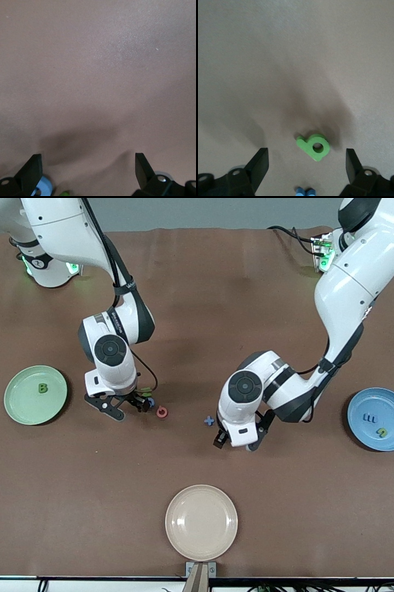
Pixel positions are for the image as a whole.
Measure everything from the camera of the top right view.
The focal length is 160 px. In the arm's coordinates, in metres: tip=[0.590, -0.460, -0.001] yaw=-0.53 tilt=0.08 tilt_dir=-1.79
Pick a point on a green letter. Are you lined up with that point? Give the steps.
Green letter: pixel (314, 146)
Spot straight below the gripper: (307, 157)
Offset right in the picture ≈ 0.008 m
Offset up in the picture ≈ 0.014 m
Picture right, in the arm's axes = (cos(yaw), sin(yaw)) = (cos(-0.53), sin(-0.53)) = (0.863, -0.506)
Picture up, in the arm's axes = (-sin(yaw), cos(yaw)) = (0.506, 0.863)
Move = offset right × picture right + offset up × picture up = 0.008 × (0.863, -0.506) + 0.014 × (0.506, 0.863) = (0.014, 0.008) m
New position = tip + move = (0.590, -0.460) + (0.014, 0.008) = (0.604, -0.452) m
Length of the move = √(0.014² + 0.008²) = 0.016 m
Lined up (within 0.02 m)? 0.016 < 0.02, so yes
